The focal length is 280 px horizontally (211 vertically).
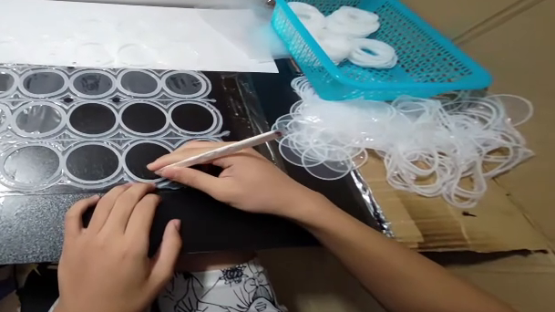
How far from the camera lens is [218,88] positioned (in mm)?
388

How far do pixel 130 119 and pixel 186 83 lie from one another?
110 millimetres

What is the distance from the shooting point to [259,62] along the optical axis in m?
0.45

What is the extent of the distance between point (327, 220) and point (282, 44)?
0.37 m

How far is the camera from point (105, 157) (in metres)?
0.27

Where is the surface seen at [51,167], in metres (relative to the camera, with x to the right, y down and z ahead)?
(-0.221, 0.021, 0.235)

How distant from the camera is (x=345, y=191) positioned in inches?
15.64

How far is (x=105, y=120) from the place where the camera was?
287 millimetres

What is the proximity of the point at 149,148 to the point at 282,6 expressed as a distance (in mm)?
346

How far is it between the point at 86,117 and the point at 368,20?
50.3cm

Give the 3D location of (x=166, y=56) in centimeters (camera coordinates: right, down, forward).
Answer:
(-14.7, -19.1, 37.6)

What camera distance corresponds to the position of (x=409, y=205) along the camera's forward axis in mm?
414

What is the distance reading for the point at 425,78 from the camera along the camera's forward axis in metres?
0.52

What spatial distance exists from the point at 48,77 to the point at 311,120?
34.4 cm

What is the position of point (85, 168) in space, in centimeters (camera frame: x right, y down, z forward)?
(-18.9, 2.2, 25.1)

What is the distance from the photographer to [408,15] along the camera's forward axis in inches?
20.63

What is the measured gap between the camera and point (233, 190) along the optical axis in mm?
267
